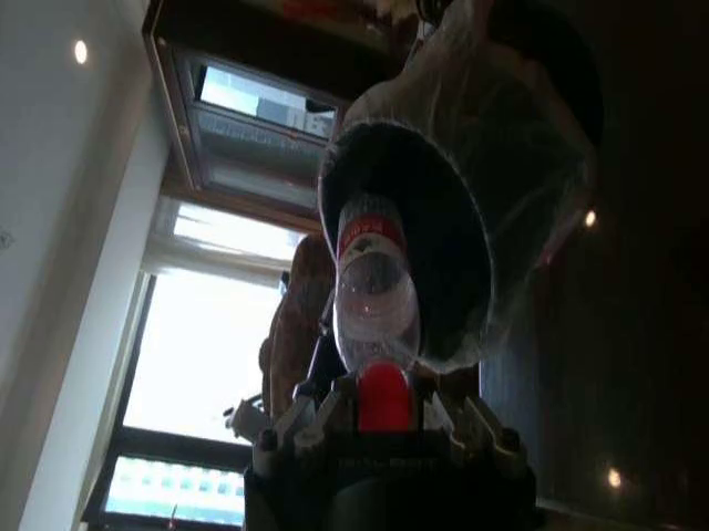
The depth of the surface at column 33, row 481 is 2.151 m.
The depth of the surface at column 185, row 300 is 3.964 m.
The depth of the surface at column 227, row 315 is 4.036 m.
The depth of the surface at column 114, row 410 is 3.448 m.
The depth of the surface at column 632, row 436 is 0.454 m.
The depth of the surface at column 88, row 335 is 2.554 m.
